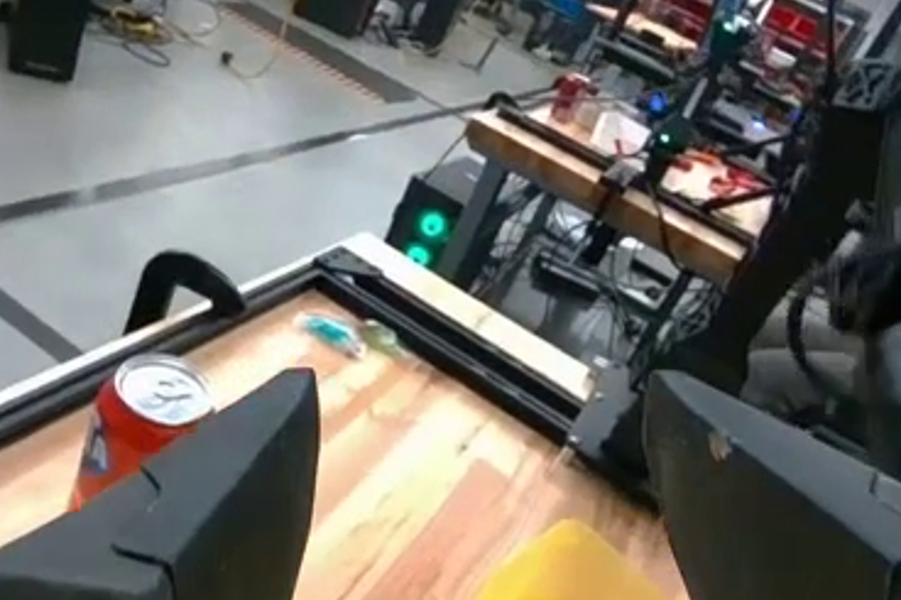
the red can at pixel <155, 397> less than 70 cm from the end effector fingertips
Yes.
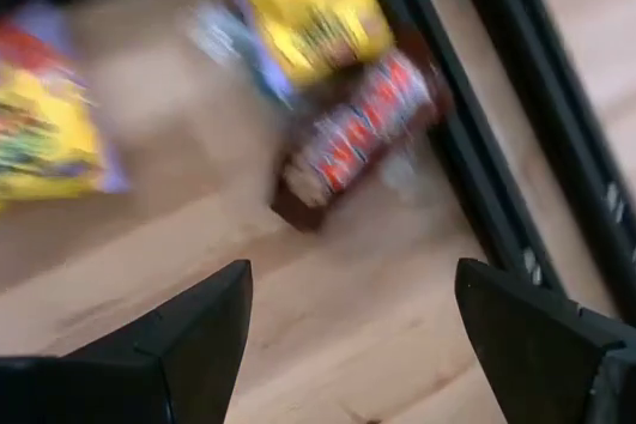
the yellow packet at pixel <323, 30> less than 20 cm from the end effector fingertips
Yes.
